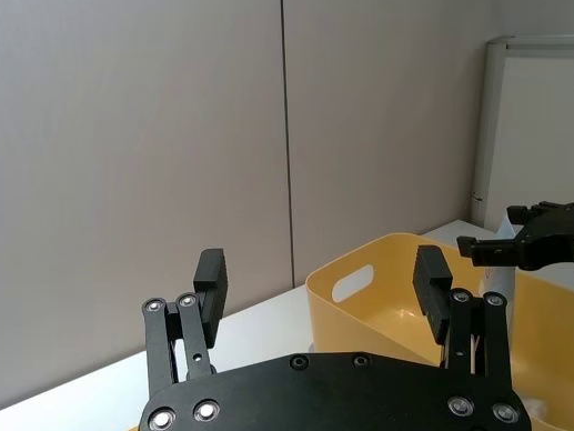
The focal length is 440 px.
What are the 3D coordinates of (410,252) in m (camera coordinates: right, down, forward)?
(0.173, 0.052, 0.608)

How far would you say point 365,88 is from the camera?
2.232 feet

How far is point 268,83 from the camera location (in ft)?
1.867

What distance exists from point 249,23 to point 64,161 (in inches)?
10.30

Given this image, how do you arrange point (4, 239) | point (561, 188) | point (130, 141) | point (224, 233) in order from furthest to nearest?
point (561, 188) → point (224, 233) → point (130, 141) → point (4, 239)

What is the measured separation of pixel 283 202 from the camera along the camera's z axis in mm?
654

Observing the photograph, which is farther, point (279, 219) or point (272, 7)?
point (279, 219)

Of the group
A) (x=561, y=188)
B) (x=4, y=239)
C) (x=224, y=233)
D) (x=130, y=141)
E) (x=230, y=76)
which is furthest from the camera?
(x=561, y=188)

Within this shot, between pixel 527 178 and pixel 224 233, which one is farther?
pixel 527 178

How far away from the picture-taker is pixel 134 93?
18.38 inches

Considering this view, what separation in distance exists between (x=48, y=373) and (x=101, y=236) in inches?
6.61

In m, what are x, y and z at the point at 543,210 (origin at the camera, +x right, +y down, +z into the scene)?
(0.217, -0.004, 0.358)

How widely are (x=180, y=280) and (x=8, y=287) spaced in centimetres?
19.2

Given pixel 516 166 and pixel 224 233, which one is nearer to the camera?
pixel 224 233

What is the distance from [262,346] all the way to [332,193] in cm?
26.7

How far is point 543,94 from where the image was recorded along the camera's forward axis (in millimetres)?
770

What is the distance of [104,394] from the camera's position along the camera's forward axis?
0.508 meters

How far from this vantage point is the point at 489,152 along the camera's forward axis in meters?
0.900

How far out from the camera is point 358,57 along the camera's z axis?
647 mm

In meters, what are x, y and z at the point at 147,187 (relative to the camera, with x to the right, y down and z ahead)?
(-0.161, -0.033, 0.509)

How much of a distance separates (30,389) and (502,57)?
91.3 cm

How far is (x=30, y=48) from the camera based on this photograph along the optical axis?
396mm

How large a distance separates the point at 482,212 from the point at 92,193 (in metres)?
0.800
